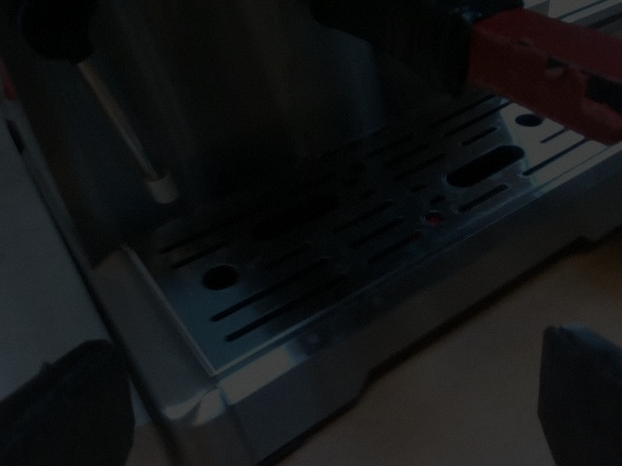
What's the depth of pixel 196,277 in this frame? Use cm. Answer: about 30.3 cm
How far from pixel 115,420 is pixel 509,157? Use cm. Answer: about 30.2 cm
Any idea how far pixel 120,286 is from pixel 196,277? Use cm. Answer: about 4.1 cm
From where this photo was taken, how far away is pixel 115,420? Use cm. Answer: about 11.4 cm
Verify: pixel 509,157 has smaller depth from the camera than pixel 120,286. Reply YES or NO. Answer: NO
